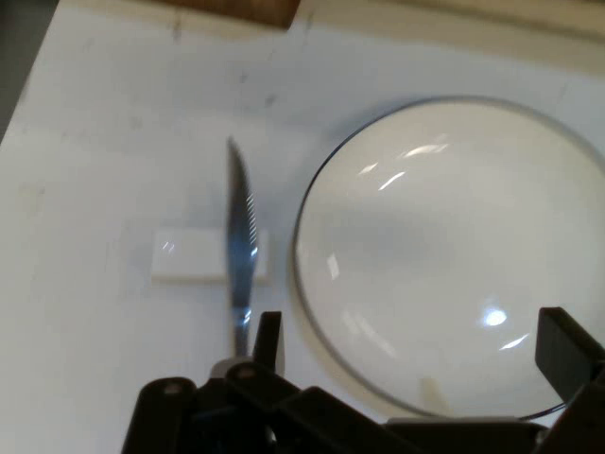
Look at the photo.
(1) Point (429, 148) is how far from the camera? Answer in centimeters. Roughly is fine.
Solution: Approximately 35 centimeters
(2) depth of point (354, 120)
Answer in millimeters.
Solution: Approximately 380 millimeters
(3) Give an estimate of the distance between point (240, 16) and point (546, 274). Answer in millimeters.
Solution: Approximately 265 millimeters
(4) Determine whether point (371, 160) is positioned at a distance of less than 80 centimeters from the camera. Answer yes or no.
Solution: Yes
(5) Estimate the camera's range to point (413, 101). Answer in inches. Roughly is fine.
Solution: Approximately 15 inches
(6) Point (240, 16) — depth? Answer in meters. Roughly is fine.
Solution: Approximately 0.41 meters
